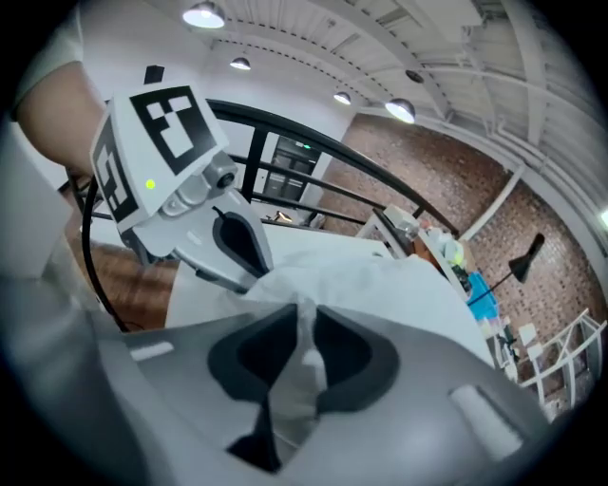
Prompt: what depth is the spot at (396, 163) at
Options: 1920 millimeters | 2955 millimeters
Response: 2955 millimeters

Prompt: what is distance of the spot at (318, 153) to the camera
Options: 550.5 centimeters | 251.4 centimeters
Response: 550.5 centimeters

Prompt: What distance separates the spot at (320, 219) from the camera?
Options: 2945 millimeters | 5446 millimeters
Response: 5446 millimeters

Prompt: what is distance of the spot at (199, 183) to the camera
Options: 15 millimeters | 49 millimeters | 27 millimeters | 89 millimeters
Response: 89 millimeters

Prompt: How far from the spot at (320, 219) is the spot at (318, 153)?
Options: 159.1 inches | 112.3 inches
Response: 112.3 inches

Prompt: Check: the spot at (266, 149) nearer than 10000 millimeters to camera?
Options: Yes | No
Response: Yes

